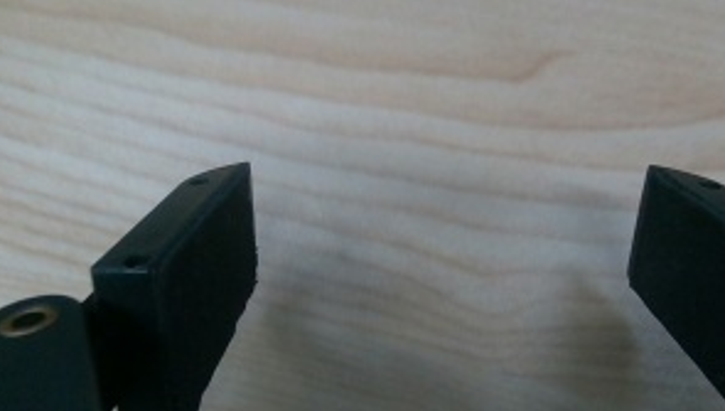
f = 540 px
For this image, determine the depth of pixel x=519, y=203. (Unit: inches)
The depth is 4.7 in.
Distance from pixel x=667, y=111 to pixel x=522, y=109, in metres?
About 0.036 m.
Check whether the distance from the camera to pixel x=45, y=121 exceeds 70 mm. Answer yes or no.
Yes
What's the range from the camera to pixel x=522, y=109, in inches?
It's roughly 5.2 in from the lens.
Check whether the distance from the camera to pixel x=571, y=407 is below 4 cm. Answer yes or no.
No
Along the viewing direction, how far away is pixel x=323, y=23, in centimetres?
Its depth is about 14.9 cm.
